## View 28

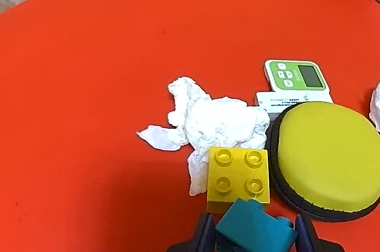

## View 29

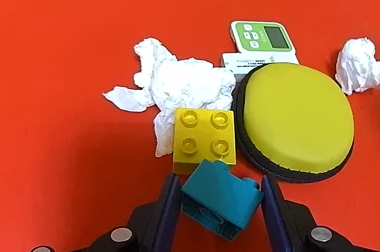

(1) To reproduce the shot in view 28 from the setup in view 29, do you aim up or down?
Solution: Up
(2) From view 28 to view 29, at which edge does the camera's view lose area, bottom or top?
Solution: Top
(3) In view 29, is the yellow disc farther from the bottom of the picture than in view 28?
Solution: Yes
